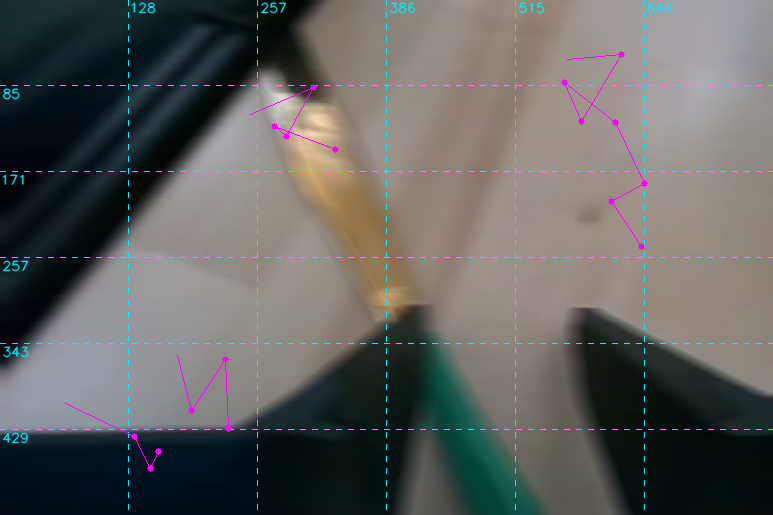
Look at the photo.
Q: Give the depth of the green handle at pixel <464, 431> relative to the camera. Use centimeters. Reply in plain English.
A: The green handle at pixel <464, 431> lies at roughly 8.8 cm from the camera.
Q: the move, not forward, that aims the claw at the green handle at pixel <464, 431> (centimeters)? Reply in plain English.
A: Lining up the fingers on the green handle at pixel <464, 431> means moving them 0.9 cm to the left and 0.6 cm down.
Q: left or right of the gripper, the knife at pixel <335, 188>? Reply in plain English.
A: Relative to the gripper, the knife at pixel <335, 188> is on the left.
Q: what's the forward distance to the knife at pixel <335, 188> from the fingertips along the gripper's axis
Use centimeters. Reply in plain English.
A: To be level with the knife at pixel <335, 188>, the gripper must still advance 1.2 cm.
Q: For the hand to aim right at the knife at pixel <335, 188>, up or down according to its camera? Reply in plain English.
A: For the jaws to point directly at the knife at pixel <335, 188>, the camera frame direction is up.
